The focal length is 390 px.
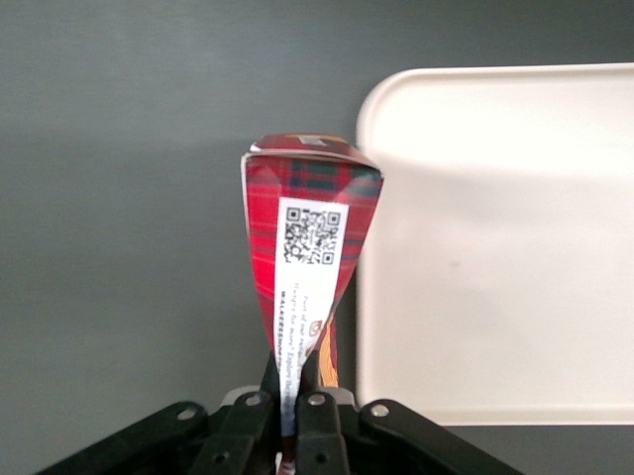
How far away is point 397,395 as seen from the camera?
0.307 meters

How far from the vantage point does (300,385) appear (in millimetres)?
126

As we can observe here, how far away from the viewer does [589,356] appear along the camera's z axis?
0.296 metres

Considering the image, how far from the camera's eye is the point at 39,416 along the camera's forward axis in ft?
1.064

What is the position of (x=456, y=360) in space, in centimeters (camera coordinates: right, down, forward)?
(10.6, 9.2, 29.7)

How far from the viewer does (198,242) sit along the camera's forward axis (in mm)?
273

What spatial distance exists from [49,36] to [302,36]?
15.5cm

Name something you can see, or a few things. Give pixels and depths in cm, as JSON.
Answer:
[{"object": "pale cream tray", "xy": [505, 248], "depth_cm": 26.9}, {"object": "box", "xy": [308, 248], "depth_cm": 11.0}]

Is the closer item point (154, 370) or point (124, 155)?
point (124, 155)

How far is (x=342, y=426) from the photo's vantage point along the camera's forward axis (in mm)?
110

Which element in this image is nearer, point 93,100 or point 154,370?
point 93,100

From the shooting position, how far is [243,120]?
24.7cm

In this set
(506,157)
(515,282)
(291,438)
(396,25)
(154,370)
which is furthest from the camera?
(154,370)

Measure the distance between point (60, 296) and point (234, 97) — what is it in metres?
0.199

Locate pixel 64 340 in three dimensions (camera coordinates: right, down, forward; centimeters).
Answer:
(-20.1, 7.7, 30.0)

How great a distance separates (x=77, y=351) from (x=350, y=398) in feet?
0.882

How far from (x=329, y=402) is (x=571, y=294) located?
0.245 m

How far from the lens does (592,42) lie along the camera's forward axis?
9.07 inches
